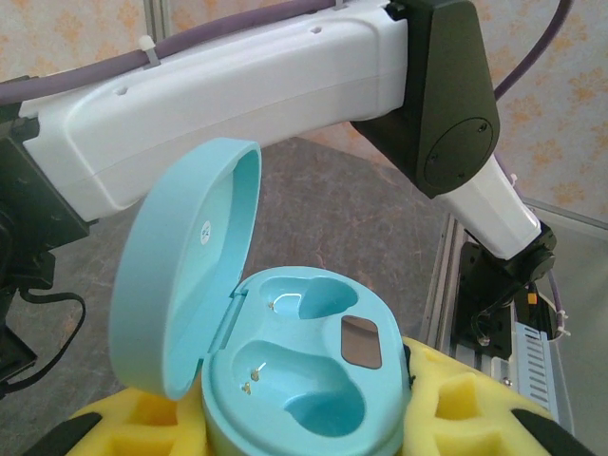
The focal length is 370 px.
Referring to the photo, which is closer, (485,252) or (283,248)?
(485,252)

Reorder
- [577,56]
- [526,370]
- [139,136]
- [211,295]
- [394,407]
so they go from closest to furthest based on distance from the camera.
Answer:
[394,407] → [211,295] → [139,136] → [526,370] → [577,56]

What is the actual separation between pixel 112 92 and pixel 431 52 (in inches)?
5.69

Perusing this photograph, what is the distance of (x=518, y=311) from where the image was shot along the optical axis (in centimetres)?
50.7

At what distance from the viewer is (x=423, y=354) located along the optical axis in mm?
79

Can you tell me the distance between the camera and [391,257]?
0.552m

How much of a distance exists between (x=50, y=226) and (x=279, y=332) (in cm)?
14.4

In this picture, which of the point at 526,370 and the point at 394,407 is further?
the point at 526,370

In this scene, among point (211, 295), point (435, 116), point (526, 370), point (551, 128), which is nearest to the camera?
point (211, 295)

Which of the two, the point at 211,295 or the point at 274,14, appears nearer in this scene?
the point at 211,295

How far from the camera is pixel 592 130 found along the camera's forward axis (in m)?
0.627

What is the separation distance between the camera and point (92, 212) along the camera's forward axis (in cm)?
17.5

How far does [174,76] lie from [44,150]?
62mm

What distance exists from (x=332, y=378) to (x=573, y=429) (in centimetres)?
46.6

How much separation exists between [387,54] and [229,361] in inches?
6.54

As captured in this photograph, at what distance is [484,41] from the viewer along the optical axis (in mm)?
616

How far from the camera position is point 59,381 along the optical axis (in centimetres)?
35.5

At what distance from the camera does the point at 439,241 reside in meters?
0.597

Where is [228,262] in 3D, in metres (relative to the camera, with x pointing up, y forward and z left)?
(-0.009, 0.098, 0.019)

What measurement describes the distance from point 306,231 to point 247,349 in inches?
19.62

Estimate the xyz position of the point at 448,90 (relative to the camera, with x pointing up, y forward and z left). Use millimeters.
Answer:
(70, 189, -76)

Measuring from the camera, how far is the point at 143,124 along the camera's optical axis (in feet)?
0.539

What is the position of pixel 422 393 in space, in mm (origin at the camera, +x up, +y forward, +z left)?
(-29, 66, -22)
